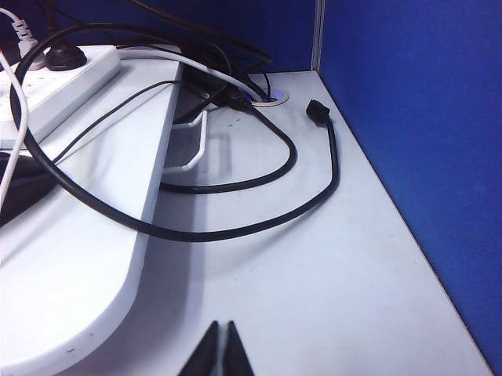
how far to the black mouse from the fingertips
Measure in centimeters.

19

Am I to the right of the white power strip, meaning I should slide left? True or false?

true

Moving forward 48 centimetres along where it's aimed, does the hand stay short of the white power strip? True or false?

false

